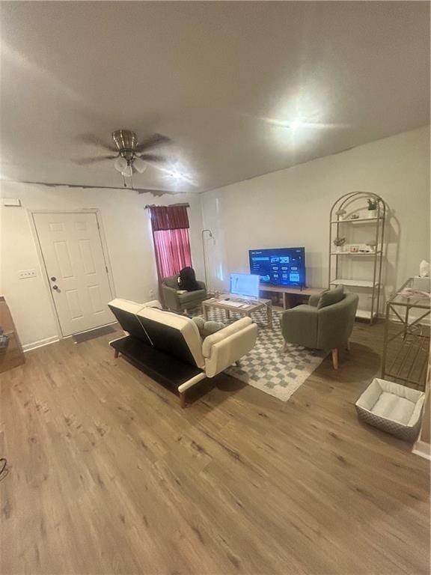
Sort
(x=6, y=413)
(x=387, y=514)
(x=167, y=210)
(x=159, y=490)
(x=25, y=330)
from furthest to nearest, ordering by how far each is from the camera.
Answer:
(x=167, y=210)
(x=25, y=330)
(x=6, y=413)
(x=159, y=490)
(x=387, y=514)

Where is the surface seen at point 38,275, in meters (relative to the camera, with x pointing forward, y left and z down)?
(3.68, 2.84, -0.19)

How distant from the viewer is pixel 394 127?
2656 mm

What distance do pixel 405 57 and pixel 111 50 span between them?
1826 millimetres

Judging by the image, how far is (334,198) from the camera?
3621 mm

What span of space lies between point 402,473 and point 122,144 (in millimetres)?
3272

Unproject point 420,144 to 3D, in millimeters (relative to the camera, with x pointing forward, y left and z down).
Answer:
(2779, -2480, -1727)

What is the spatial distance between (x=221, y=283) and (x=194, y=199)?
2.16 meters

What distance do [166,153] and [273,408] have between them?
9.70 ft

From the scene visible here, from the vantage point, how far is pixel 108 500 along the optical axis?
1414 mm

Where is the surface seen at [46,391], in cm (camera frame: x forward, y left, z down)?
(255, 188, 116)

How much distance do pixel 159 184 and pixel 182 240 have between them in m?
1.39

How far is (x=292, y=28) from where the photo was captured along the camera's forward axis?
48.0 inches

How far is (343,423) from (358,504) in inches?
22.9

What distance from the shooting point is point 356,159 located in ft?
10.8

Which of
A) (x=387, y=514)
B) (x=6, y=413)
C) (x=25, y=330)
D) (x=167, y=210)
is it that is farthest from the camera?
(x=167, y=210)

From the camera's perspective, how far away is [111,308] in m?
2.83

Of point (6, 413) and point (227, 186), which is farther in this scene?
point (227, 186)

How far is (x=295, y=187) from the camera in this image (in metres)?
4.01

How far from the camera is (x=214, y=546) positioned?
3.80ft

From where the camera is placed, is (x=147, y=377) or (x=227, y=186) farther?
(x=227, y=186)

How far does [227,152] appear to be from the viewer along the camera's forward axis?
2.95 m

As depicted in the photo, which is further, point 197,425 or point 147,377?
point 147,377
